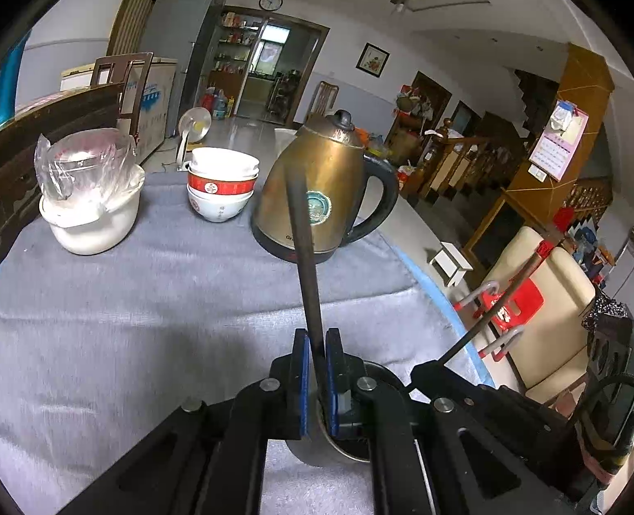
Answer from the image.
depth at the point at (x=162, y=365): 8.0 in
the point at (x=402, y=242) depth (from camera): 79.1 in
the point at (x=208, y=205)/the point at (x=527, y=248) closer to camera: the point at (x=208, y=205)
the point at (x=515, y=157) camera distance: 103.8 in
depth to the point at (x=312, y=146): 12.4 in
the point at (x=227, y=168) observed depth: 13.3 in
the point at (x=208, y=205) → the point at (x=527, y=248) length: 72.0 in
